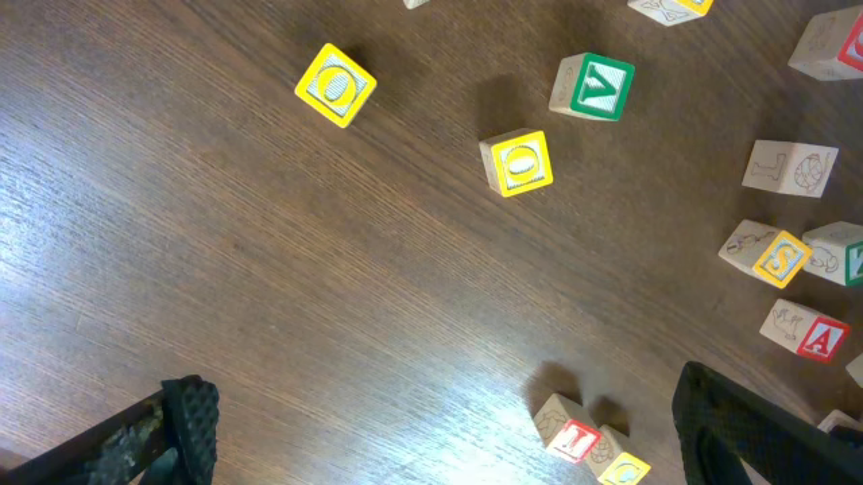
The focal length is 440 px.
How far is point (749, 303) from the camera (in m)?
0.323
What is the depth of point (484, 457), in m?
0.335
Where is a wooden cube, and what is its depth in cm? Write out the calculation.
Pixel: (762, 249)
Edge pixels: (751, 275), (779, 230)
Apparent span = √((779 - 751)² + (275 - 230)²) = 53 px
Physical span ≈ 3.2 cm
Depth = focal length · physical span / apparent span = 440 · 3.2 / 53 = 26.6 cm
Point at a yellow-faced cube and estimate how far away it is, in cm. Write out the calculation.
Pixel: (337, 85)
Edge pixels: (310, 66), (362, 105)
Apparent span = √((362 - 310)² + (105 - 66)²) = 65 px
Physical span ≈ 3.1 cm
Depth = focal length · physical span / apparent span = 440 · 3.1 / 65 = 21.0 cm
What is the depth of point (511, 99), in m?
0.260
